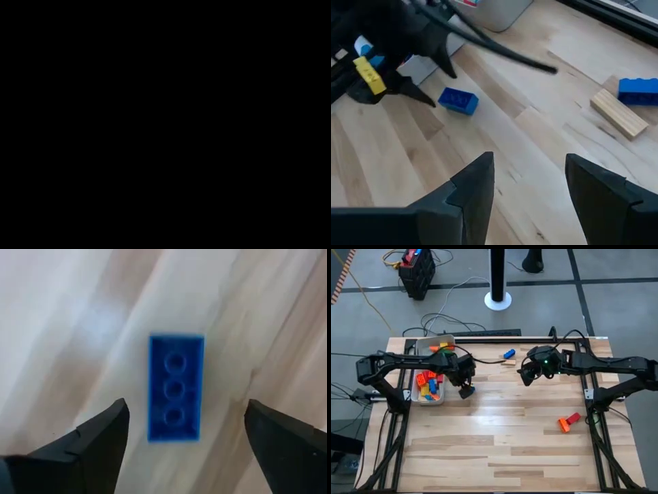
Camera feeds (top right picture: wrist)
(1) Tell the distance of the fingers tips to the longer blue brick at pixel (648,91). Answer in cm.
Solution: 23.0
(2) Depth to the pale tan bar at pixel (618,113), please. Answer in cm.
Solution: 28.4
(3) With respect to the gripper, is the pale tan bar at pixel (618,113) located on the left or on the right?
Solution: right
